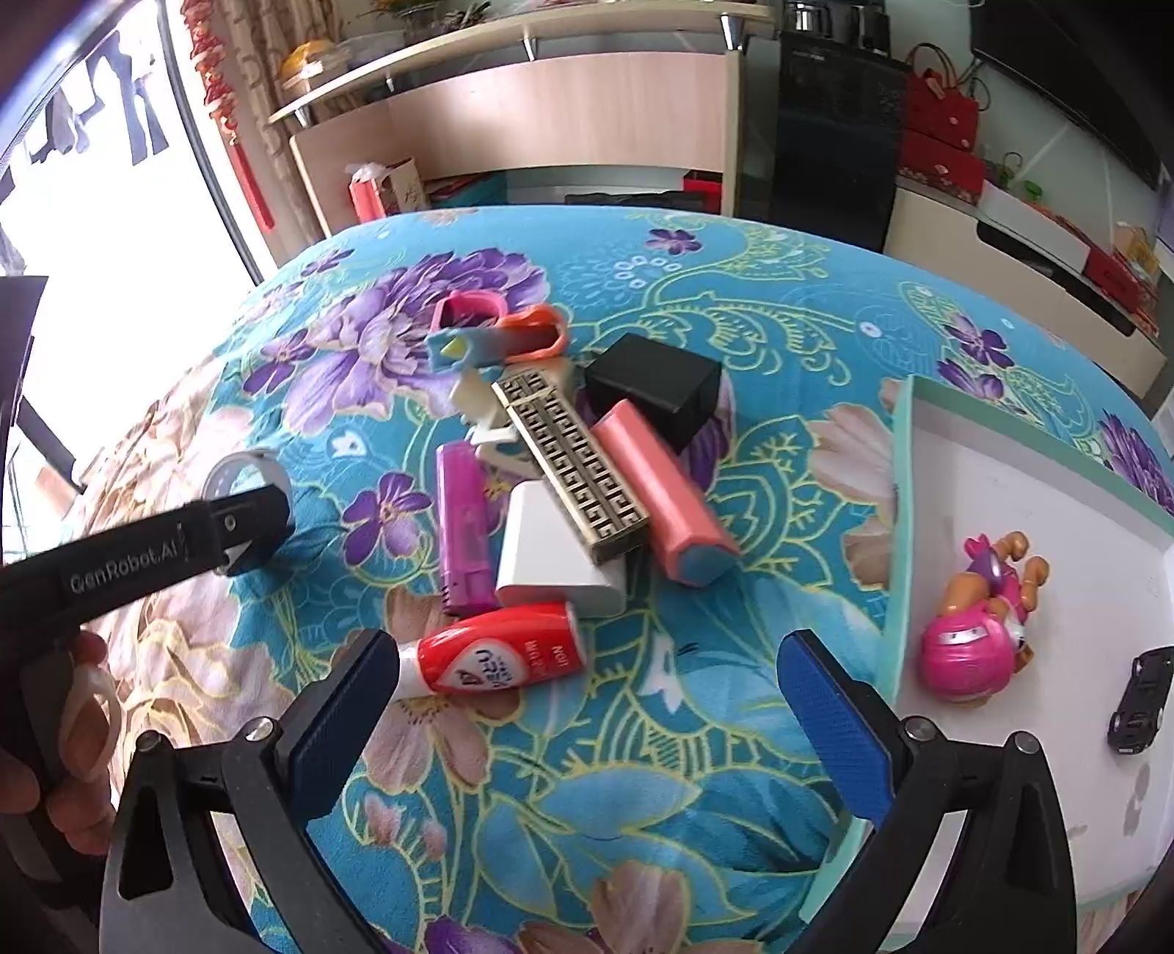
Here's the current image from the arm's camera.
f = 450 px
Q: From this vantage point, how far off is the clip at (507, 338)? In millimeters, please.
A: 190 mm
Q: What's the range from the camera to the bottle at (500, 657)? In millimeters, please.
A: 128 mm
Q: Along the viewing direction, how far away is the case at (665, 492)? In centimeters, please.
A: 14 cm
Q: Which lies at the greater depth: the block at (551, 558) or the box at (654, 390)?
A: the box
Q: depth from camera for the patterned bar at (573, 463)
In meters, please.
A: 0.14 m
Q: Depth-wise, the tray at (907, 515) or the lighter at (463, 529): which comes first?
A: the tray
